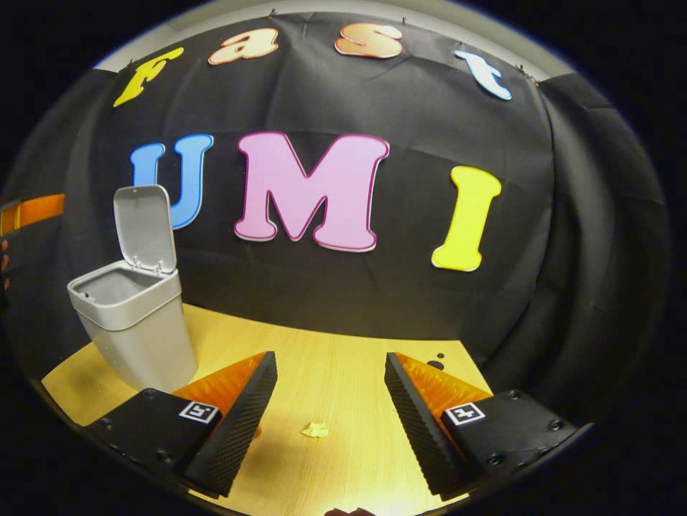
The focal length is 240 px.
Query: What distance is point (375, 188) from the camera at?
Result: around 21.5 in
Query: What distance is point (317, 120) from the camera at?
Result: around 19.2 in
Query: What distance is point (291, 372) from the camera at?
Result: around 19.3 in
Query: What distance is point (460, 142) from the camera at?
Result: around 19.6 in
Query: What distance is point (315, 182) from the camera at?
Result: around 21.3 in
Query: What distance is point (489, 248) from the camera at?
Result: around 23.4 in
